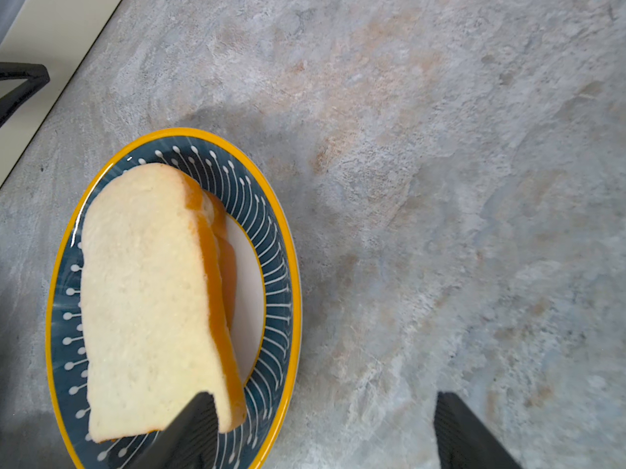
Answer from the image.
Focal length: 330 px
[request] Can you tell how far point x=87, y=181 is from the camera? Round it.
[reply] 12 inches, roughly.
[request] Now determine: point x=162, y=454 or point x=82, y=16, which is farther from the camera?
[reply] Point x=82, y=16 is further.
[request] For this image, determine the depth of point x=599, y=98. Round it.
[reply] Somewhere near 5 inches.
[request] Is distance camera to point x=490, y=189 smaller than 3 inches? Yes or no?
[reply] no
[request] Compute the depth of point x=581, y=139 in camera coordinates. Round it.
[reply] 5 inches.
